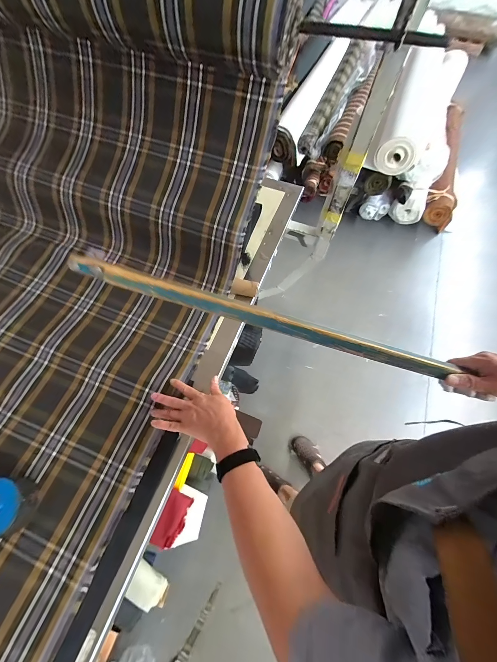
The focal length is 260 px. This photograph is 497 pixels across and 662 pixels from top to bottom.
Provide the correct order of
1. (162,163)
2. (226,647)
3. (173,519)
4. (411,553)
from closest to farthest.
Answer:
(411,553), (162,163), (173,519), (226,647)

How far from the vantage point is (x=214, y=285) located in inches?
25.28

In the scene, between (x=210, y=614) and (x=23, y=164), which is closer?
(x=23, y=164)

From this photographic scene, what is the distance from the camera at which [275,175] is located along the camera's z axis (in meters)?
1.705

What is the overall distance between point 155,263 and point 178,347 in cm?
23.2

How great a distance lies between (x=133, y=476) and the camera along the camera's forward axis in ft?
1.577

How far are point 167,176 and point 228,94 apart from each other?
208mm

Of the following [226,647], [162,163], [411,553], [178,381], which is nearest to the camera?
[411,553]

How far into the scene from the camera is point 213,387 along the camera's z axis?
1.723 ft

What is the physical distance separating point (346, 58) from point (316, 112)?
56.7cm

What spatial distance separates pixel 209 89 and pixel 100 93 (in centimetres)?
27.3

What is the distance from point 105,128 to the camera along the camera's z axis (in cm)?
61.3

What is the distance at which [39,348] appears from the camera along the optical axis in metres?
0.583

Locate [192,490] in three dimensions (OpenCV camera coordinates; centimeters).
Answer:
(-18.2, 51.8, 83.9)

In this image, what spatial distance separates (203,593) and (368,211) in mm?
2226

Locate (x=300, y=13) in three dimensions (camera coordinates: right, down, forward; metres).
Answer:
(0.078, -0.478, 0.388)

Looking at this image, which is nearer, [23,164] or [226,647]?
[23,164]

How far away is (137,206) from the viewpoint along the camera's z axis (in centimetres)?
60.9

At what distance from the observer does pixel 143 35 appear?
0.457 meters

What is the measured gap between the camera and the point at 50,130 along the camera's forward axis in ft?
2.086

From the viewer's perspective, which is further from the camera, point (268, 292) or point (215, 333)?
point (268, 292)

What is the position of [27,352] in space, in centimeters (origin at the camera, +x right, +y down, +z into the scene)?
(-49.6, 4.9, 57.8)

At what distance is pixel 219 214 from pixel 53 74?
20.32 inches
